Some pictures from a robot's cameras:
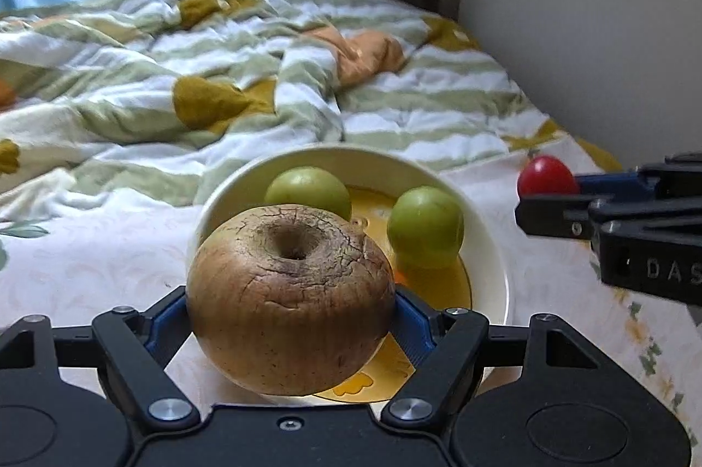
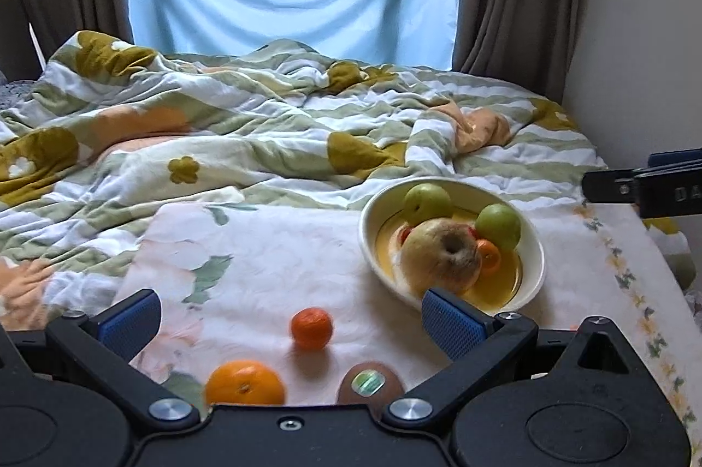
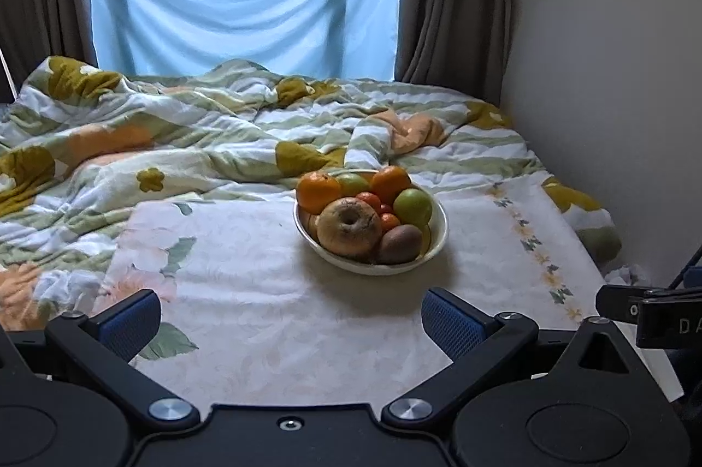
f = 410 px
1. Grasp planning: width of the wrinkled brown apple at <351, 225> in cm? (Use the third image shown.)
~8 centimeters
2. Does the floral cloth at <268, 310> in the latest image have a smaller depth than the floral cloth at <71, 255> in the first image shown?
no
